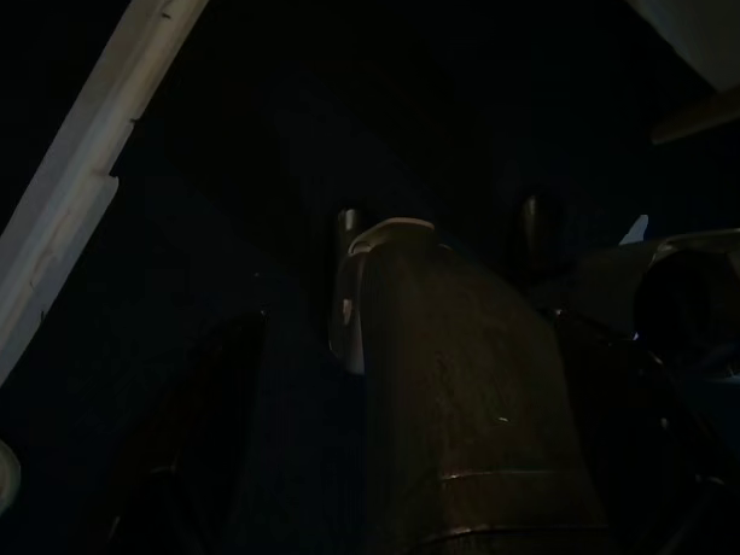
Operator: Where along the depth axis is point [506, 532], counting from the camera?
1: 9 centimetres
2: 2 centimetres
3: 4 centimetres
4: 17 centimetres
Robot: 1
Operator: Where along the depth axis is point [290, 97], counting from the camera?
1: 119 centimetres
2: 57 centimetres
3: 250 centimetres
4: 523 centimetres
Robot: 2
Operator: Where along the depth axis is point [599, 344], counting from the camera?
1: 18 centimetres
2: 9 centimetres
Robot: 2
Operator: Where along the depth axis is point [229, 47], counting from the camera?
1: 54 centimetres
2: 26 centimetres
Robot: 1
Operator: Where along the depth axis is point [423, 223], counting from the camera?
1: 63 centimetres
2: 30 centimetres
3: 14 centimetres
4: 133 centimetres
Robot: 2
